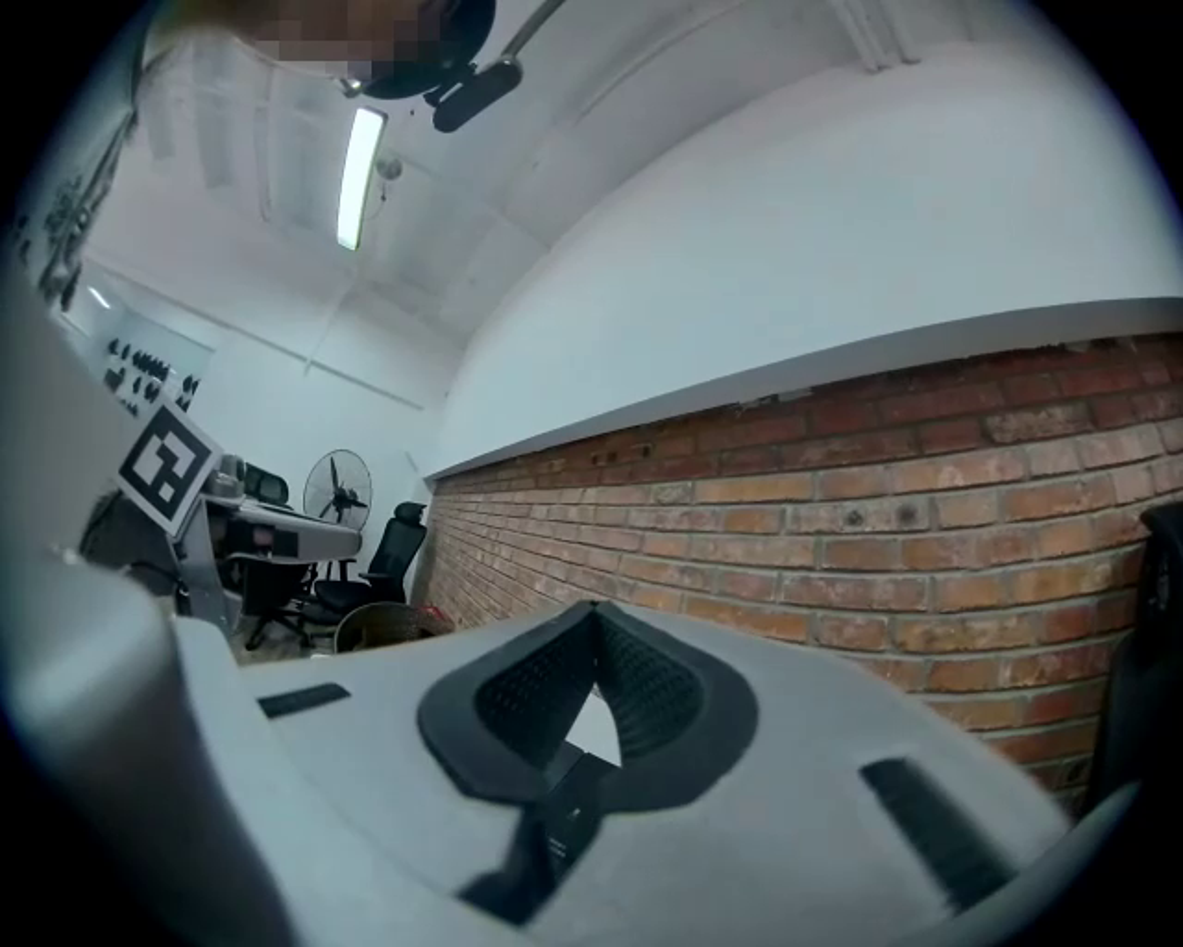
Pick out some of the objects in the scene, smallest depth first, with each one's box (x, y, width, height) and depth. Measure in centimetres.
round trash bin: [335, 603, 112, 52], 90.1 cm
black office chair: [312, 503, 115, 115], 182.4 cm

